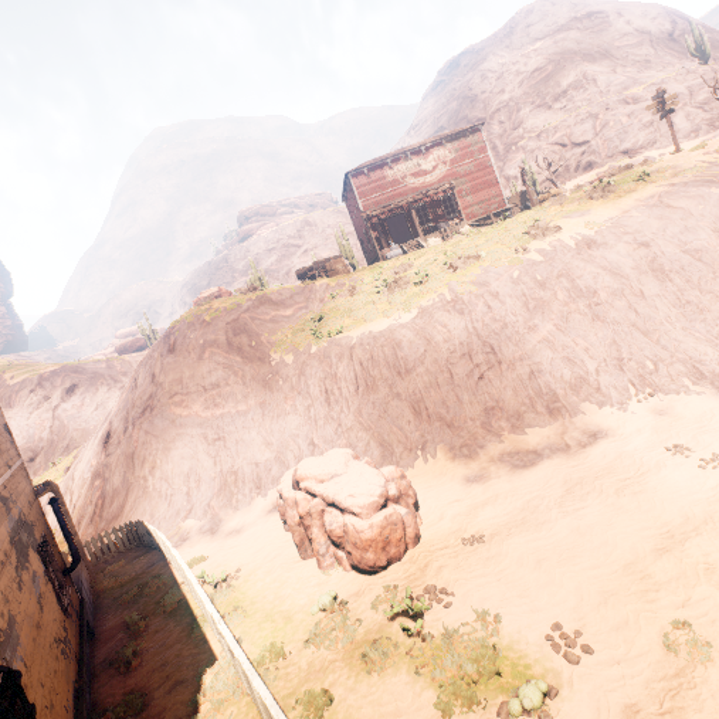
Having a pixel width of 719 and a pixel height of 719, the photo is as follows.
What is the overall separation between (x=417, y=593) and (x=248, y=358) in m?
13.8

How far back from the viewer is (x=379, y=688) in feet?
24.7

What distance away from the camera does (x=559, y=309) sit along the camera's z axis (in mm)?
15912

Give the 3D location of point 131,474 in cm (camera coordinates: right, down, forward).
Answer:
(-1041, 518, 2045)

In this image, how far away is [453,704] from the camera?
6.80m

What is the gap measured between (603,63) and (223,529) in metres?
62.6

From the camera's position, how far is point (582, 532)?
956 centimetres

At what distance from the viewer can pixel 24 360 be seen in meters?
56.8

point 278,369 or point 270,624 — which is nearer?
point 270,624

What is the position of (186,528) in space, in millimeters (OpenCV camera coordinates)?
(-6468, 6228, 16963)

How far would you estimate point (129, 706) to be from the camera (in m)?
9.06

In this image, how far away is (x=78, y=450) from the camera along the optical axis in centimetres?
2825

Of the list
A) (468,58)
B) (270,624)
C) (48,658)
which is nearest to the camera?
(48,658)

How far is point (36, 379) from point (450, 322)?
43196 mm

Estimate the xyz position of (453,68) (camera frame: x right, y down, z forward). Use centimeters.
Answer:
(1491, -4675, 7091)

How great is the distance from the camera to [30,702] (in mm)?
5870

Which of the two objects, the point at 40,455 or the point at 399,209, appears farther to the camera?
the point at 40,455

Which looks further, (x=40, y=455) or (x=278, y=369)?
(x=40, y=455)

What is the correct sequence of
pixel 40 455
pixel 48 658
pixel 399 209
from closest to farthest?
pixel 48 658, pixel 399 209, pixel 40 455

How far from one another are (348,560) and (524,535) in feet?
12.9

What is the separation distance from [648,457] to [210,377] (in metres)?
16.1

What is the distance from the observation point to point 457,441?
49.5 ft

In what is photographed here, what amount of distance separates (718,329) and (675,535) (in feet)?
28.5
